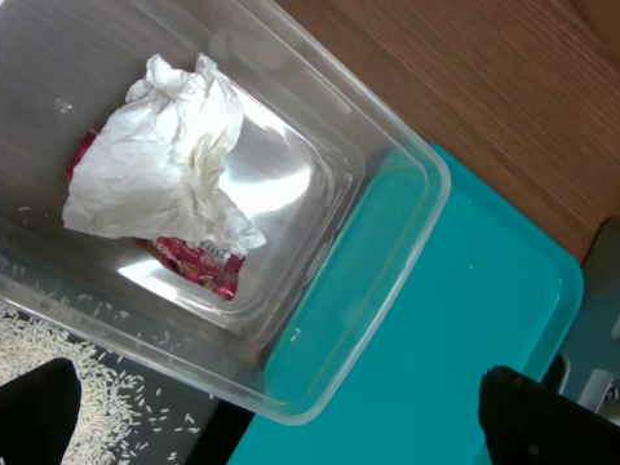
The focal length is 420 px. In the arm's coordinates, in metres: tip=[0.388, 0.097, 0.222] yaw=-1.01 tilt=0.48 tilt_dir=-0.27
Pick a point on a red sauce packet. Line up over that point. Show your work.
Red sauce packet: at (204, 264)
Where the gripper would land: (178, 248)
Gap right in the image ≈ 0.017 m
Gap up in the image ≈ -0.012 m
Image right, in the arm's axes = (cos(yaw), sin(yaw)) = (cos(-1.01), sin(-1.01)) = (0.532, -0.847)
Image up, in the arm's axes = (-sin(yaw), cos(yaw)) = (0.847, 0.532)
Move = gap right × image right + gap up × image up = 0.017 × (0.532, -0.847) + (-0.012) × (0.847, 0.532) = (-0.001, -0.021) m
Goal = tip + move = (0.388, 0.097) + (-0.001, -0.021) = (0.387, 0.076) m
Length of the move = √((-0.001)² + (-0.021)²) = 0.021 m
Lined up already (within 0.02 m)? 0.021 ≥ 0.02, so no
